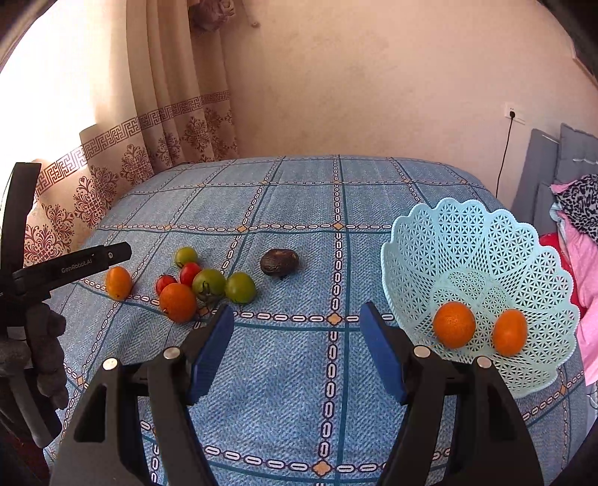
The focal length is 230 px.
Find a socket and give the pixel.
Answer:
(512,114)

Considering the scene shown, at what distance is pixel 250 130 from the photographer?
1.068 m

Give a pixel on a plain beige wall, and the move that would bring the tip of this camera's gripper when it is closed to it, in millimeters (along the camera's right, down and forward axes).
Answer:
(374, 81), offset (357, -793, 681)

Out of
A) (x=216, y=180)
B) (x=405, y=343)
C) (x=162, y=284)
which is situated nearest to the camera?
(x=405, y=343)

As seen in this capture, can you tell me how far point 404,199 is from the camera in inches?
12.60

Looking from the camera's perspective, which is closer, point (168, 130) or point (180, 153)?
point (168, 130)

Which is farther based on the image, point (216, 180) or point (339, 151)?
point (339, 151)

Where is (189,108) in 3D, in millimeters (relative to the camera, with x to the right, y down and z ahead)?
(-389, -502, 662)

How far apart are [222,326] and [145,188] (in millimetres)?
517

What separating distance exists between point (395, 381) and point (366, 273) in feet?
0.562

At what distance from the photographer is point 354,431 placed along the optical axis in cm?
12.1

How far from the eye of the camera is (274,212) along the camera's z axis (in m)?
0.320

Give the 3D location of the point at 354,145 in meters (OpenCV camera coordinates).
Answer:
(0.286, -0.503, 1.040)

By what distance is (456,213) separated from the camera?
0.710 feet

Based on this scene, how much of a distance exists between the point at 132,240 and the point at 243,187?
21.4cm

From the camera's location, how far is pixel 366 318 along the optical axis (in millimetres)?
107

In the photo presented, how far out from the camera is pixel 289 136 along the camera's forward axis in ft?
3.493

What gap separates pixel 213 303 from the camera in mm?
218

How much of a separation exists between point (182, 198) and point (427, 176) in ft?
1.513
